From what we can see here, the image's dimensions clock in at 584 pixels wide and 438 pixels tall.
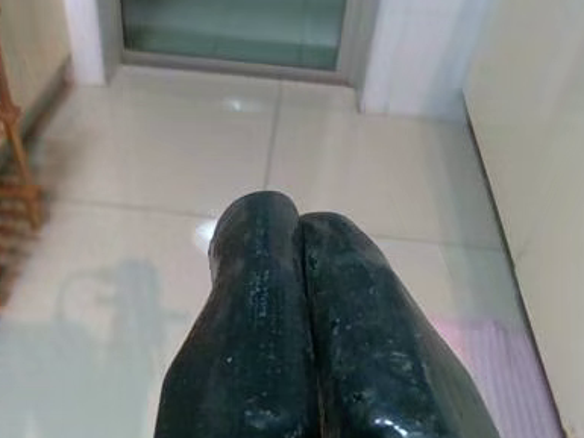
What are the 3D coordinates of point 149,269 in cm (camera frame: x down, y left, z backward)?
(8.2, 23.7, -101.3)

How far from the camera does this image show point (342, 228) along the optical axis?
86 mm

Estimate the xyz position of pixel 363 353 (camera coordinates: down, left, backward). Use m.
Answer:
(0.013, -0.007, -0.063)

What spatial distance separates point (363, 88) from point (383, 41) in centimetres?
11.4

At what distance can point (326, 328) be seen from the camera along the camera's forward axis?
0.067m

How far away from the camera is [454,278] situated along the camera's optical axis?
1033mm

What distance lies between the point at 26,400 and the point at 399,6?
96.3cm

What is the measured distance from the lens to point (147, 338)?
918mm

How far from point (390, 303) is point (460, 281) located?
3.267 feet

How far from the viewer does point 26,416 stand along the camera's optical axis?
82.1 cm

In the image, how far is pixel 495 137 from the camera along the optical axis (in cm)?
108.2

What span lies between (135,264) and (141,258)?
0.61 inches

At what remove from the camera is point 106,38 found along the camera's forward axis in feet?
4.442

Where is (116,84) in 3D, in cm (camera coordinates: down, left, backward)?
(-31.2, 40.8, -140.1)

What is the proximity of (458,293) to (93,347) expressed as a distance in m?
0.570

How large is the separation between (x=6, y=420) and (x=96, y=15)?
851 millimetres

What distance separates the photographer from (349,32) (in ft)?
4.493

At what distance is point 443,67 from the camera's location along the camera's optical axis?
1288mm
